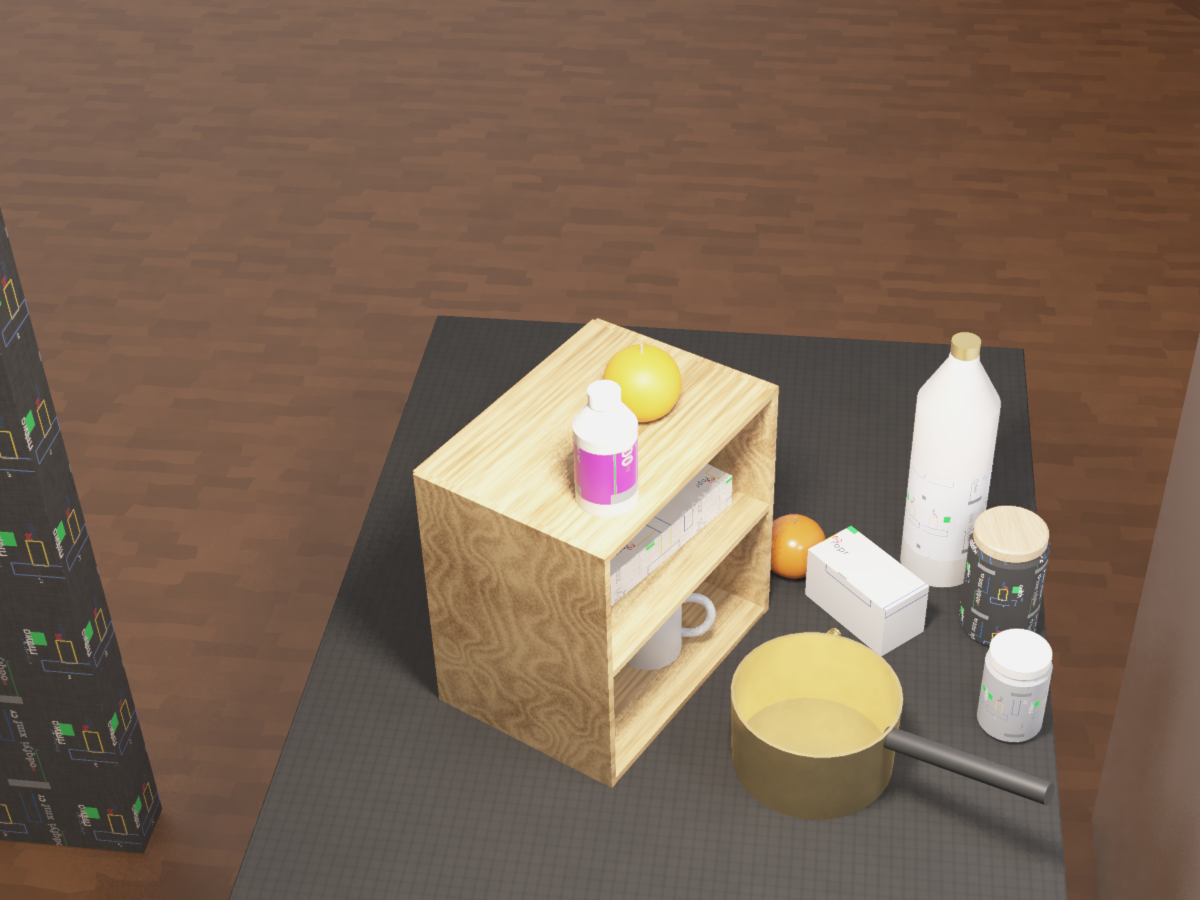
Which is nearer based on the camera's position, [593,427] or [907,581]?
[593,427]

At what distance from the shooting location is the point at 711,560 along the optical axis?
186.5 cm

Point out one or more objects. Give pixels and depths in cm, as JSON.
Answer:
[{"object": "bottle", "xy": [605, 453], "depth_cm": 164.2}, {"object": "jar", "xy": [1004, 573], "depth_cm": 190.6}]

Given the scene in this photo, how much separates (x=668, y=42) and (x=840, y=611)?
348.8 centimetres

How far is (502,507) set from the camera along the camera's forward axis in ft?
5.590

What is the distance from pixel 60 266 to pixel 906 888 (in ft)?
10.505

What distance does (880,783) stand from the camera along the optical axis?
1.809m

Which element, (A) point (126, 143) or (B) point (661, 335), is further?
(A) point (126, 143)

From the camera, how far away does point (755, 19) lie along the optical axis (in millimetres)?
5322

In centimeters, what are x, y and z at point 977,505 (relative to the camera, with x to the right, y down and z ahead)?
(41.4, 6.1, 199.2)

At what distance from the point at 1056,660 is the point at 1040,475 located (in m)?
0.525

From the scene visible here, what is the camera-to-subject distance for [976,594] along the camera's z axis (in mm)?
1946

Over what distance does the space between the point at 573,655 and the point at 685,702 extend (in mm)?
220

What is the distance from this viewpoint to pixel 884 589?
1955 mm

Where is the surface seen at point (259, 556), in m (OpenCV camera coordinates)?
(-0.664, 0.208, 3.542)

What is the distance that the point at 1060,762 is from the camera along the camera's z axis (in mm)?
3083

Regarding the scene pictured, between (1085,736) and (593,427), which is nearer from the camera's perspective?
(593,427)

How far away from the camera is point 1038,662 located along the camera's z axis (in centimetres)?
181.3
